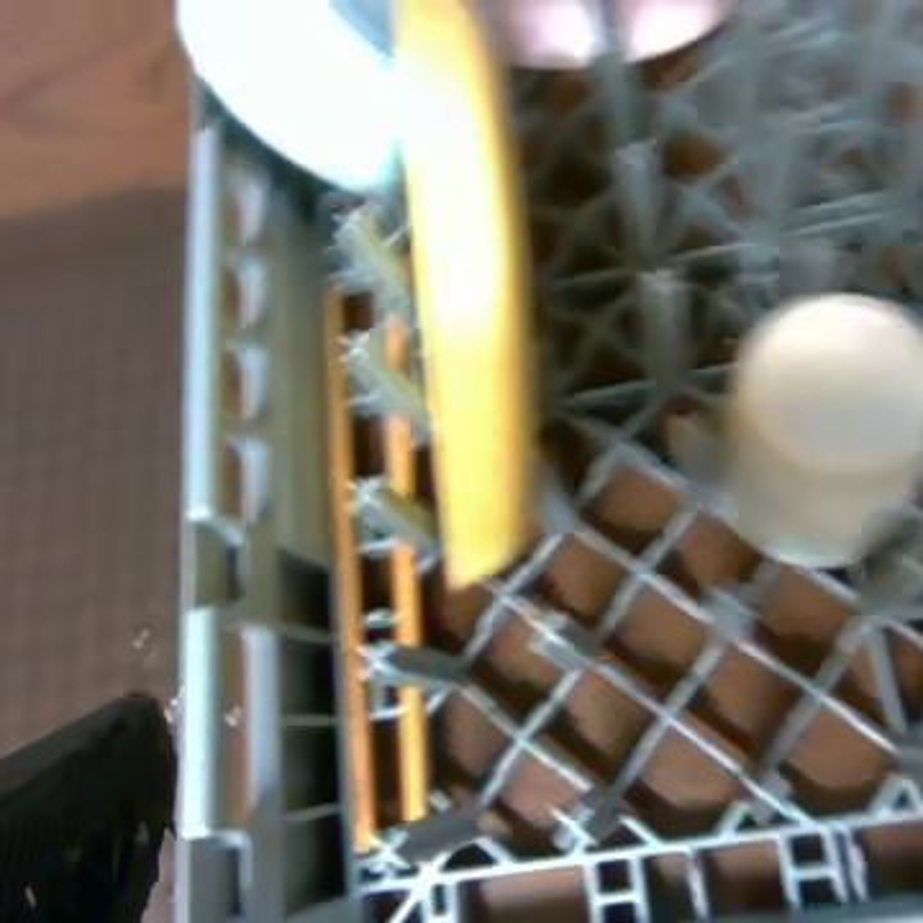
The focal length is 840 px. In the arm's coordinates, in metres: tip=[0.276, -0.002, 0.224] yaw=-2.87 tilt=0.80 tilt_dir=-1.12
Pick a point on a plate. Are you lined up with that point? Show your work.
Plate: pixel (296, 78)
Where the gripper would land if lowered vertically: (679, 763)
Offset right in the image ~ -0.123 m
Offset up in the image ~ 0.232 m
Image right, in the arm's axes = (cos(yaw), sin(yaw)) = (cos(-2.87), sin(-2.87)) = (-0.963, -0.268)
Image up, in the arm's axes = (-sin(yaw), cos(yaw)) = (0.268, -0.963)
Move = offset right * image right + offset up * image up = -0.123 * (-0.963, -0.268) + 0.232 * (0.268, -0.963) = (0.181, -0.190) m
Goal = tip + move = (0.276, -0.002) + (0.181, -0.190) = (0.457, -0.192) m
Distance to move = sqrt(0.181**2 + (-0.190)**2) = 0.262 m
Lined up (within 0.02 m)? 0.262 >= 0.02, so no
